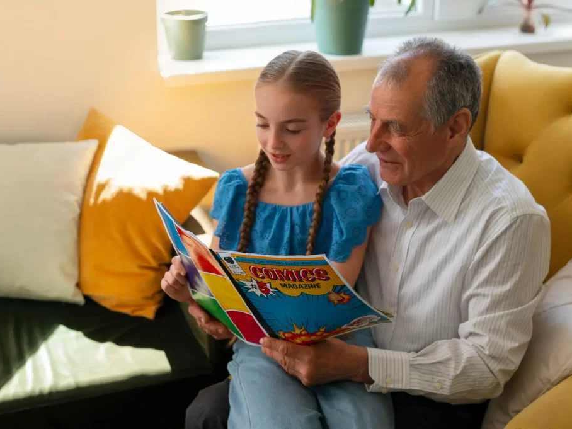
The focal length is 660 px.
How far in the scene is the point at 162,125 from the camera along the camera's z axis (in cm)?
227

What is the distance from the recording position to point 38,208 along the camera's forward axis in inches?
73.9

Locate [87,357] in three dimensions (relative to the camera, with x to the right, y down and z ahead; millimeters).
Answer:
(-504, 363, 1673)

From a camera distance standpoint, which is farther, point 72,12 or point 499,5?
point 499,5

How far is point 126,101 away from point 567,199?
1406 millimetres

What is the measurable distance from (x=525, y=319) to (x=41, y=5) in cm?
166

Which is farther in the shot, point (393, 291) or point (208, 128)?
point (208, 128)

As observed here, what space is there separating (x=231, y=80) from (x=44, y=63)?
0.60 metres

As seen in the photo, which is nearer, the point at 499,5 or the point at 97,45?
the point at 97,45

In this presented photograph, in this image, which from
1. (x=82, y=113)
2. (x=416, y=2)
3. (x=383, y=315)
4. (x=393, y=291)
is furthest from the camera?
(x=416, y=2)

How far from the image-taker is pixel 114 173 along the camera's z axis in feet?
6.22

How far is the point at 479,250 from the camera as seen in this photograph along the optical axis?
1.29 meters

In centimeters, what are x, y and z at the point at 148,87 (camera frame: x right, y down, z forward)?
(-46, -43, 221)

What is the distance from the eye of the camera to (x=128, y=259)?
186 centimetres

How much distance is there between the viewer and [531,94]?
1.65m

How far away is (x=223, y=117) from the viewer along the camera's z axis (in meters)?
2.31

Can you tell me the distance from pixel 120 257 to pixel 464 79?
106cm

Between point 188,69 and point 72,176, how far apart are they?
54 cm

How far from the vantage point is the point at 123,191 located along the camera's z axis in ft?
6.07

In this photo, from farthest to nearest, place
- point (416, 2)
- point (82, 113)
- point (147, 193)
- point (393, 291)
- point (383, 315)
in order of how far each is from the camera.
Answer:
point (416, 2) > point (82, 113) > point (147, 193) > point (393, 291) > point (383, 315)

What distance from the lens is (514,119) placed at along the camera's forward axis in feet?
5.50

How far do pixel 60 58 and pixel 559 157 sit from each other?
151cm

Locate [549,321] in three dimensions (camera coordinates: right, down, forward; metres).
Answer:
(0.55, 0.22, 1.38)
